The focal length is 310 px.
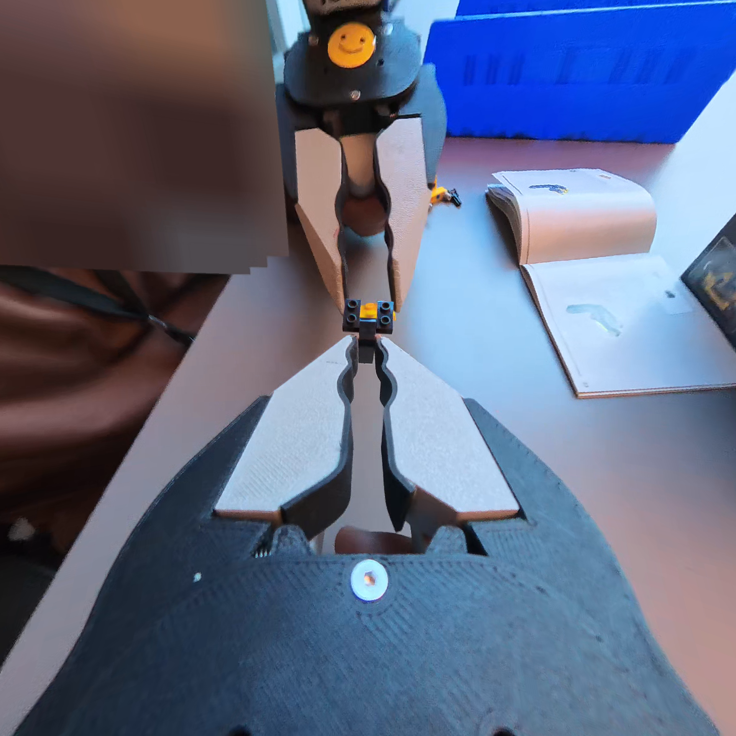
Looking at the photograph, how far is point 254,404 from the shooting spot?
92 millimetres

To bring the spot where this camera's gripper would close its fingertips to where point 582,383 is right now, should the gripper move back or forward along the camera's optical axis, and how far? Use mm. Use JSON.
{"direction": "forward", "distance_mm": 36}

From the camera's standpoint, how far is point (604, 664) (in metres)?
0.041

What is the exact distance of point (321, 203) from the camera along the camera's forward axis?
0.162 m

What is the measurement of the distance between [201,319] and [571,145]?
1.473 feet

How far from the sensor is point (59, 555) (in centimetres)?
23.0

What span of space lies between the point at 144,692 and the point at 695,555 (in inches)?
8.26

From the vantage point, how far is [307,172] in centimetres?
16.4

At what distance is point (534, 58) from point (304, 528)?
0.447 metres

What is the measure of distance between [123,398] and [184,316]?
9.2 centimetres

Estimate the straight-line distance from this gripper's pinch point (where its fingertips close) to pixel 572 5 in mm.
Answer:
555

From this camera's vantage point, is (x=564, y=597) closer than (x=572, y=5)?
Yes

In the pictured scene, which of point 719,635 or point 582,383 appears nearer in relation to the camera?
point 719,635

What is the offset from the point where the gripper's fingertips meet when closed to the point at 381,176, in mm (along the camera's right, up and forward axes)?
(8, 86, 8)

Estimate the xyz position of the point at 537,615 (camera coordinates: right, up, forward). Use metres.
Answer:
(0.025, -0.037, 0.046)

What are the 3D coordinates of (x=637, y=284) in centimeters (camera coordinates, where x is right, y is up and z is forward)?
(19.8, 6.1, 22.7)

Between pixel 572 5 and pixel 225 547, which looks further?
pixel 572 5

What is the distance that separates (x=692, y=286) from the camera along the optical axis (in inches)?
8.59

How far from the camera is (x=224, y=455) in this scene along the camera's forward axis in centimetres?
7.6

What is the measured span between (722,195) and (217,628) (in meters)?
0.455

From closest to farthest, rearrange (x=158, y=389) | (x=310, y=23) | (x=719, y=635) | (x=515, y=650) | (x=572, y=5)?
1. (x=515, y=650)
2. (x=719, y=635)
3. (x=310, y=23)
4. (x=158, y=389)
5. (x=572, y=5)

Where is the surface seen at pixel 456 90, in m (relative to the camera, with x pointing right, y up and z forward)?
(0.098, 0.307, 0.342)

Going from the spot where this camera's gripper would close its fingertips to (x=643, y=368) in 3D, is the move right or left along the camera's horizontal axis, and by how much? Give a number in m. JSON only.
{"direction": "right", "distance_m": 0.171}

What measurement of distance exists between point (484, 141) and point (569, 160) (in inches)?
3.97

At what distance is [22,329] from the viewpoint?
0.629 ft

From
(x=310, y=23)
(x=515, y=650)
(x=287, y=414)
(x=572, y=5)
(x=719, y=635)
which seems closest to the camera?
(x=515, y=650)

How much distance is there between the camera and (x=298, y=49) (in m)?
0.168
